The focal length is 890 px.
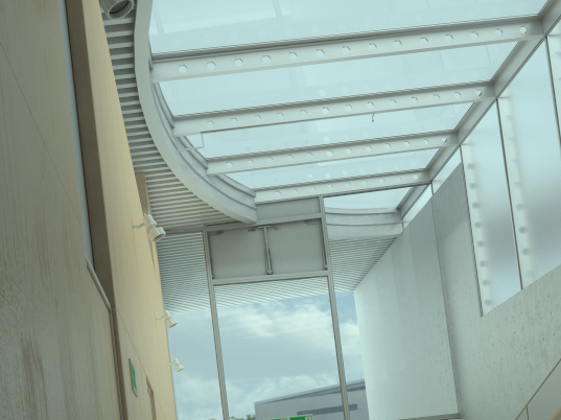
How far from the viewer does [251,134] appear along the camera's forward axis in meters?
12.9

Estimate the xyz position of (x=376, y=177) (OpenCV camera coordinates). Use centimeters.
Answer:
(164, -52, 1568)

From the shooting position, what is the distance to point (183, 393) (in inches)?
560

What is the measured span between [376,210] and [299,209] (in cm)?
132

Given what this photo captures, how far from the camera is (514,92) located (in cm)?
1187

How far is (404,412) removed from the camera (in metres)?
14.4

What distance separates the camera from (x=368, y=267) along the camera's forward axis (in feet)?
49.8

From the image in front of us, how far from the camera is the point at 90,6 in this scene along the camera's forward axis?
15.5ft

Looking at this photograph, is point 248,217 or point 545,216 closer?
point 545,216

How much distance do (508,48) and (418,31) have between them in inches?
60.9

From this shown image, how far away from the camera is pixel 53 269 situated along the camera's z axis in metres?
2.03

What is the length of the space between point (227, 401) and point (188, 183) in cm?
372

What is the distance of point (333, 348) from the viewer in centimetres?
1468

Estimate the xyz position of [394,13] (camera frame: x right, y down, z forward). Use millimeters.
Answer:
(1234, -2019, 10262)

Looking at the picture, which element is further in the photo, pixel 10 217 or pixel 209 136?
pixel 209 136

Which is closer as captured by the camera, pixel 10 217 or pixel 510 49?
pixel 10 217

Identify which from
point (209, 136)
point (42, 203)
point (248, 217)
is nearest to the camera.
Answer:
point (42, 203)

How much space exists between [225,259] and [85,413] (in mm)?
12846

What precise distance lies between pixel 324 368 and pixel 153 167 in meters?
4.56

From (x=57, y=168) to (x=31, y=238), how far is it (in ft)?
2.07

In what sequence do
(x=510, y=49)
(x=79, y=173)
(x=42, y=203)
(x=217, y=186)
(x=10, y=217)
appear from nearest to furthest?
(x=10, y=217), (x=42, y=203), (x=79, y=173), (x=510, y=49), (x=217, y=186)

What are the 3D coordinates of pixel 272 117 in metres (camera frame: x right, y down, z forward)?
(-0.09, -1.12, 12.11)

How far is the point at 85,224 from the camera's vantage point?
12.2 feet
